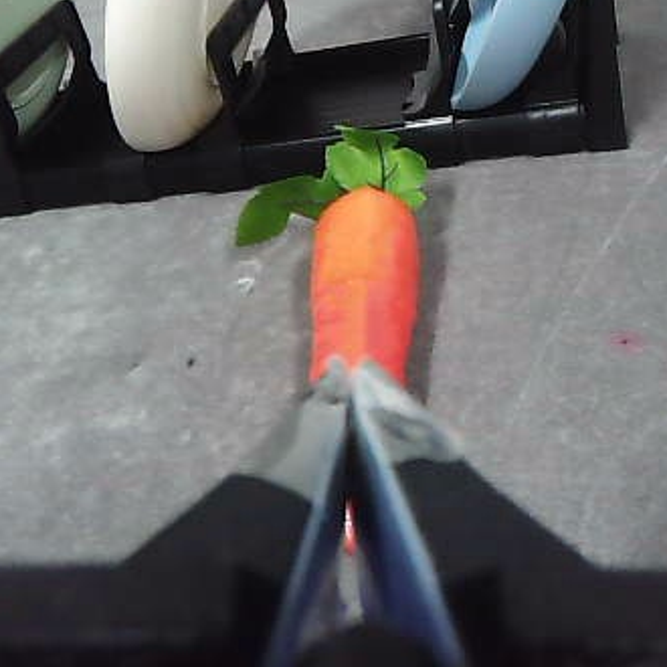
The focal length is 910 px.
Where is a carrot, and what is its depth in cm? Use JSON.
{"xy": [364, 277], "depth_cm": 31.2}
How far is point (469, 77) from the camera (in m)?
0.390
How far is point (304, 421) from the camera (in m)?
0.110
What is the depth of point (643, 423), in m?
0.269
